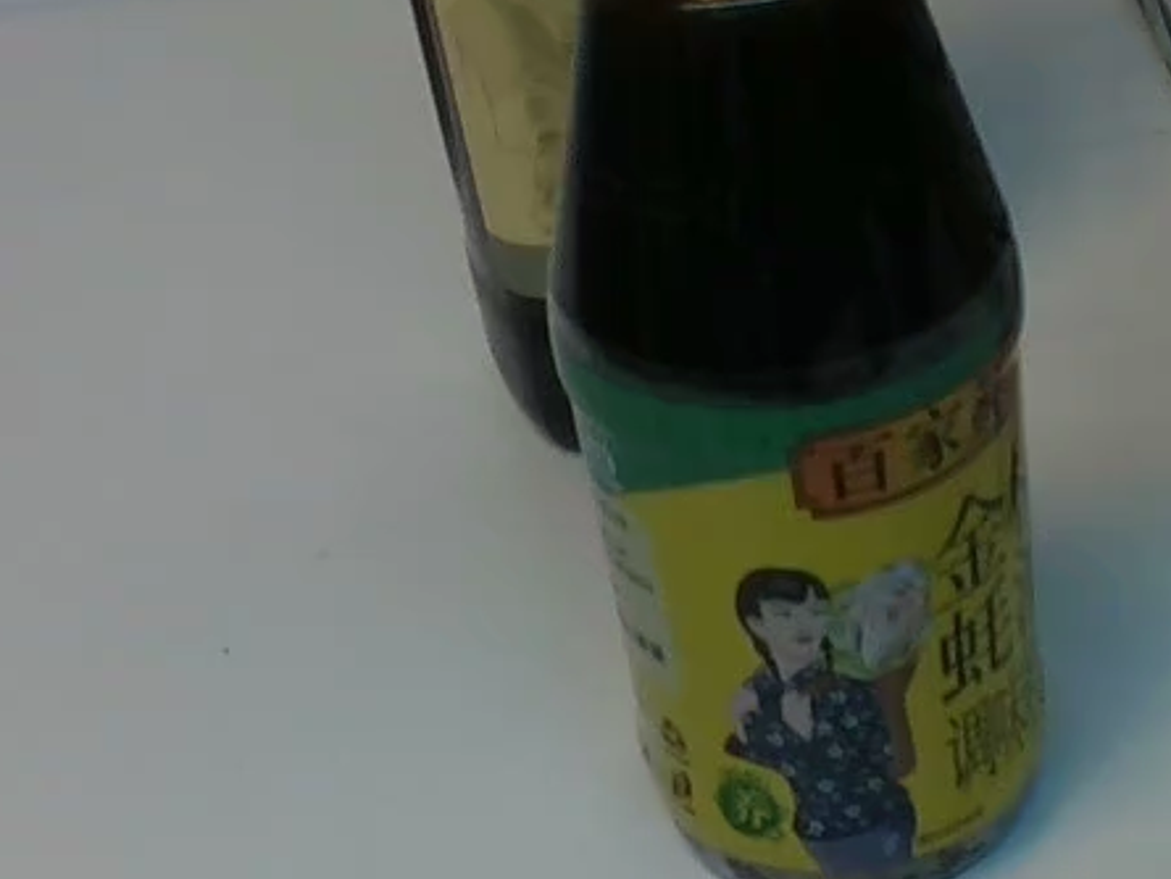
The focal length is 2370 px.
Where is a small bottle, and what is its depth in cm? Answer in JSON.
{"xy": [801, 396], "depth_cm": 26.8}
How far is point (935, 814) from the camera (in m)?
0.319
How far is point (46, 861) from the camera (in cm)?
34.5
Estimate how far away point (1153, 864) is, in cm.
33.2
